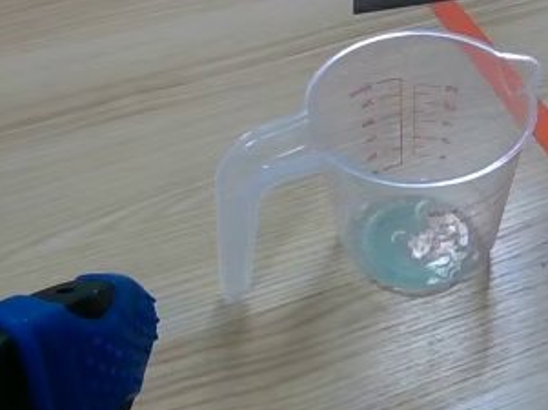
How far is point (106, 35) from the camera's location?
510mm

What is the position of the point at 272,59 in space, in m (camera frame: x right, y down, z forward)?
(0.000, -0.092, 0.473)

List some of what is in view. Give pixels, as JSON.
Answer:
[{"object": "clear measuring cup", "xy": [423, 159]}]

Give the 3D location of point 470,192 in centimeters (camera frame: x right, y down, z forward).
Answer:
(7.6, -0.5, 27.3)

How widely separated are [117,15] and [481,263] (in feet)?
1.046

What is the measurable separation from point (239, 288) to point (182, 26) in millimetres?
233

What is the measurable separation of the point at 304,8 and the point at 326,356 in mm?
276

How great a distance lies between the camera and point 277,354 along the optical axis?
32.8cm

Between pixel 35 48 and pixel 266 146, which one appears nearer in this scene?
pixel 266 146

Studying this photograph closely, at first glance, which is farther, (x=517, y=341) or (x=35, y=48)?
(x=35, y=48)

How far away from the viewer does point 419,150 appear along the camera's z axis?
1.177ft

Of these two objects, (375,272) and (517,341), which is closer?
(517,341)

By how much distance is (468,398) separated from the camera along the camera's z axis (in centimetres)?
29.9

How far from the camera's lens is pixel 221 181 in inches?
12.07

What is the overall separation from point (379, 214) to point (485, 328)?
0.081m

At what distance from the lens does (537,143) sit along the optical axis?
1.295 ft

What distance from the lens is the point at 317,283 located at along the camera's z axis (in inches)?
13.83

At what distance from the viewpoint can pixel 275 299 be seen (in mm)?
348
